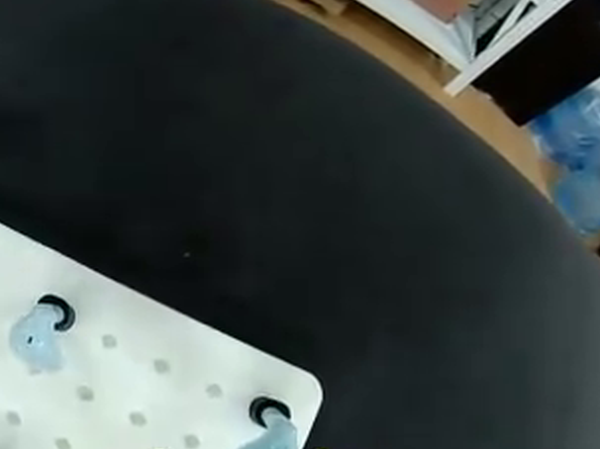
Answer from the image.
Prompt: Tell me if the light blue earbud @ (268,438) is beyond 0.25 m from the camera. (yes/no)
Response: no

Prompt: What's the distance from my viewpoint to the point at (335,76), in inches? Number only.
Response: 8.5

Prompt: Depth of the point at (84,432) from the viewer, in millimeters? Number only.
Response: 111

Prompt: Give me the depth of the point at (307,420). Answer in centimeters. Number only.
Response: 14.2

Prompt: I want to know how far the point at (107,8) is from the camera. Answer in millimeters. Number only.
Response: 182

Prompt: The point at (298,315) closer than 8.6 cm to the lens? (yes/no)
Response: no

